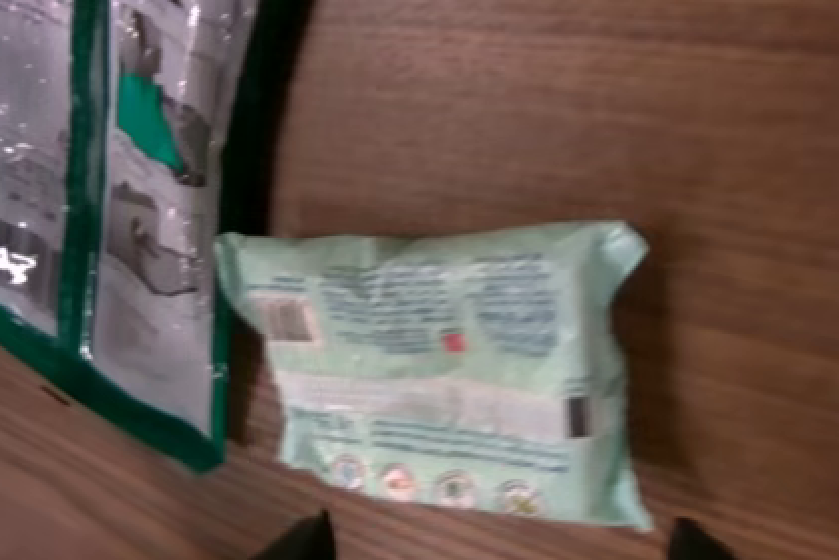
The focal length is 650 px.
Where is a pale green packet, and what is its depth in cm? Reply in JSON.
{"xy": [445, 357], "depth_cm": 16.5}
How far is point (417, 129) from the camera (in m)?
0.178
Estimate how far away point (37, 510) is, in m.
0.357
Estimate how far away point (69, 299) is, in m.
0.251
